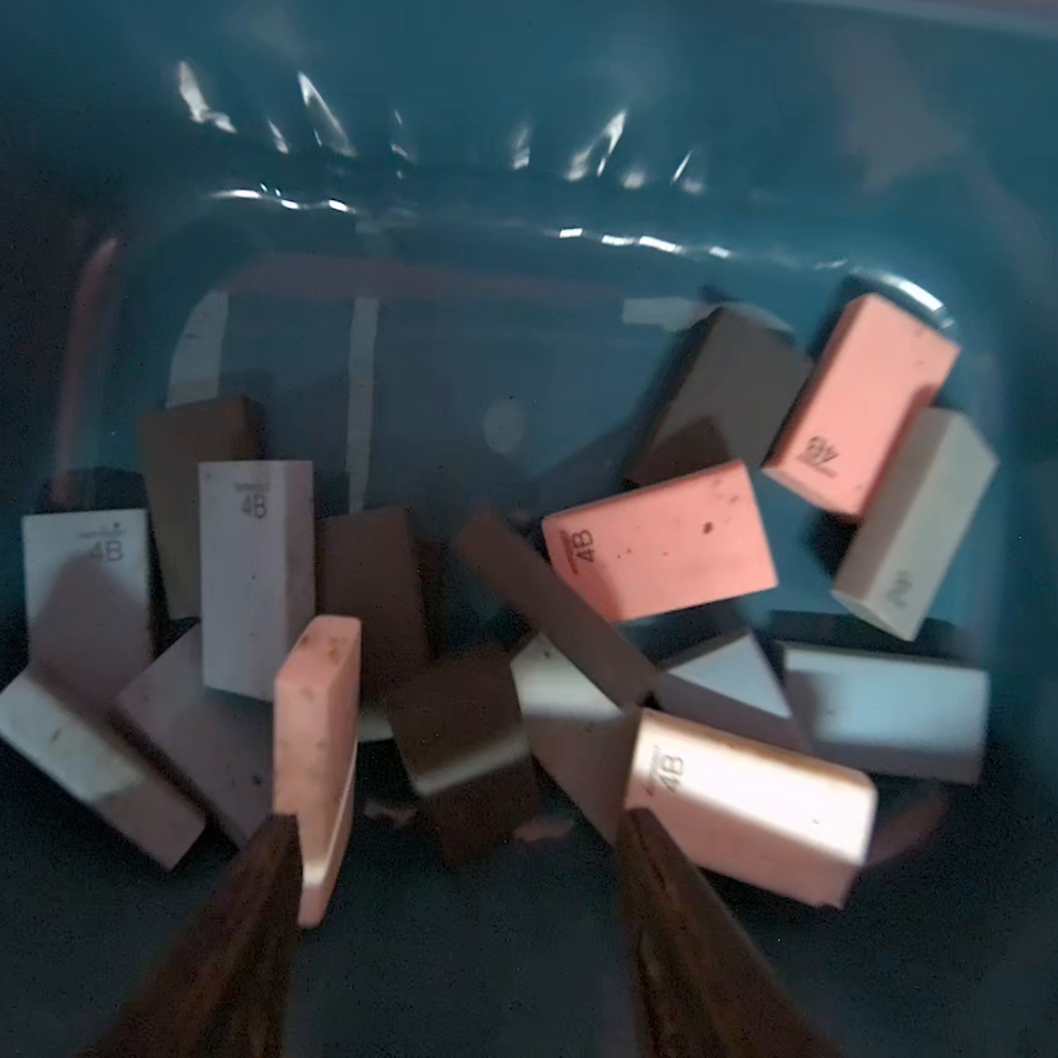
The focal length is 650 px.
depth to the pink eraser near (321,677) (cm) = 11.0
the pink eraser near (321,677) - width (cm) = 1.5
